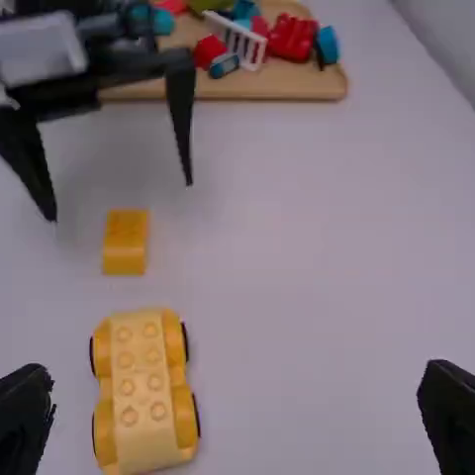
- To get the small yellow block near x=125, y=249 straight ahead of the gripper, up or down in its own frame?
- Down
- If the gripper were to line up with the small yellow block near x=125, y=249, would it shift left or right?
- Left
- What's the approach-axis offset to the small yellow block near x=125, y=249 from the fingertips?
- About 19.1 cm
